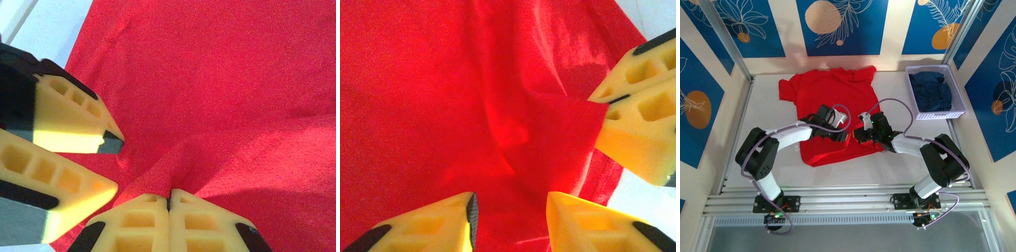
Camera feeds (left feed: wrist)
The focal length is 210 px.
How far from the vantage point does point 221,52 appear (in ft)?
0.611

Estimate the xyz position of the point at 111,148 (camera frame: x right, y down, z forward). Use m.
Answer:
(-0.038, 0.015, 0.141)

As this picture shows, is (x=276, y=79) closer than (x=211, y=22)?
Yes

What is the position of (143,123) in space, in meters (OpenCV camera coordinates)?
(-0.022, -0.002, 0.201)

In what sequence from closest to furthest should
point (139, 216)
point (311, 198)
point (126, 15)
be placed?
1. point (139, 216)
2. point (311, 198)
3. point (126, 15)

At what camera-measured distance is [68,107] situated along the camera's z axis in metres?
0.121

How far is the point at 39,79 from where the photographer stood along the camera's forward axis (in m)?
0.114

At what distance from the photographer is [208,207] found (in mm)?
73

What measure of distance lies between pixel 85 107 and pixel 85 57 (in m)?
0.183

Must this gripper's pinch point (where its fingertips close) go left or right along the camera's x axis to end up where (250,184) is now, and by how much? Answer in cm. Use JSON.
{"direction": "right", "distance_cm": 5.3}

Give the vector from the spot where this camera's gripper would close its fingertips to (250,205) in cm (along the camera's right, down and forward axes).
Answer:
(5.2, 1.7, 3.7)

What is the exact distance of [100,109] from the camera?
13.7 centimetres

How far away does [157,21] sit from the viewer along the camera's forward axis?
24.6 centimetres

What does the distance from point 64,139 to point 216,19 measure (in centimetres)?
17.7

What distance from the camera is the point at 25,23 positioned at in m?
0.488

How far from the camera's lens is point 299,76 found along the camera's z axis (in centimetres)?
14.6

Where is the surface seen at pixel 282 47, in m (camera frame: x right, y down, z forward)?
(0.091, -0.062, 0.161)

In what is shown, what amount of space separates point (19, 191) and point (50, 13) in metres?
0.483

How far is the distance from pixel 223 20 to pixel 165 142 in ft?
0.425

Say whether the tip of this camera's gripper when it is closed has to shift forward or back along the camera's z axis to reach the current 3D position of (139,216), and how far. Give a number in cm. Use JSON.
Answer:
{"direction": "back", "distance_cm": 2.1}

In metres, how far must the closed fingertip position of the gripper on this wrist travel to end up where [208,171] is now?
0.059

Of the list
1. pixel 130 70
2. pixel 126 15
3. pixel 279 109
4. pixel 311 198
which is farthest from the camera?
pixel 126 15

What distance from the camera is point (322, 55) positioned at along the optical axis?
14.4 cm

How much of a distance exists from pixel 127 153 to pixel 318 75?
0.165 meters

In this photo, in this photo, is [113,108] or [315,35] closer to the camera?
[315,35]
